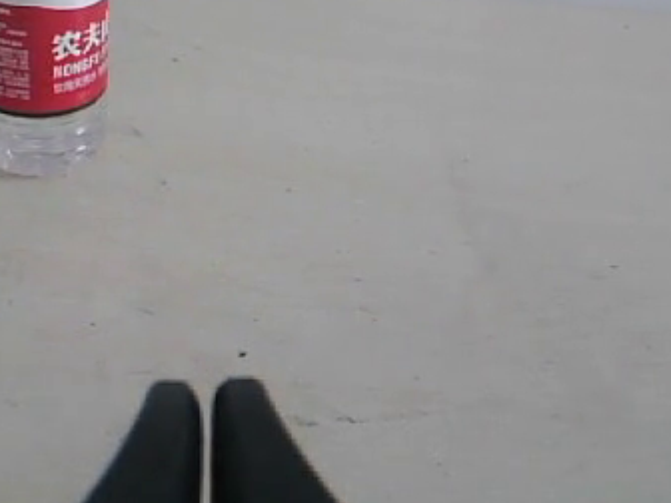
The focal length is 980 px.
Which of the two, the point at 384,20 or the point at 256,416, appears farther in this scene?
the point at 384,20

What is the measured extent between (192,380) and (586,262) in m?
0.198

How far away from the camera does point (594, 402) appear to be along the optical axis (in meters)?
0.395

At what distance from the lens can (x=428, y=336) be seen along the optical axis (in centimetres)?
40.7

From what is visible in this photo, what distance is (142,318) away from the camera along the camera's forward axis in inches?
15.21

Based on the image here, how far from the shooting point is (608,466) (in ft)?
1.217

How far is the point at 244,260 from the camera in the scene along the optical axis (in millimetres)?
424

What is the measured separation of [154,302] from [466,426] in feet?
0.422

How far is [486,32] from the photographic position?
0.642 m

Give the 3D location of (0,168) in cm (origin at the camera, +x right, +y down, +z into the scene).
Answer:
(-15.5, -3.8, 44.3)

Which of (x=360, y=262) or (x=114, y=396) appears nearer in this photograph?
(x=114, y=396)

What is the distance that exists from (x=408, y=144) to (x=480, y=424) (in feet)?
0.614

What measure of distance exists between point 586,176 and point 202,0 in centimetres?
26.1

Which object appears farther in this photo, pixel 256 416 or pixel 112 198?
pixel 112 198

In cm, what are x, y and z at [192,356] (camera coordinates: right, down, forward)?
(-5.4, 4.0, 37.5)

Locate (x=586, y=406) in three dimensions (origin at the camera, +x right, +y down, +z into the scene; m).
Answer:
(0.093, 0.058, 0.392)

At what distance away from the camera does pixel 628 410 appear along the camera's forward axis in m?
0.396

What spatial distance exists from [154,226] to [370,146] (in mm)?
135

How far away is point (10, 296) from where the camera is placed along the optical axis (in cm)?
38.2

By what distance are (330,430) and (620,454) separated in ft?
0.345

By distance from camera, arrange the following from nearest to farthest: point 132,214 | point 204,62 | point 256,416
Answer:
1. point 256,416
2. point 132,214
3. point 204,62

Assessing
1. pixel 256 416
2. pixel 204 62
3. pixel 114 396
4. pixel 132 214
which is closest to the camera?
pixel 256 416

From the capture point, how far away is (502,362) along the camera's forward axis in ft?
1.325
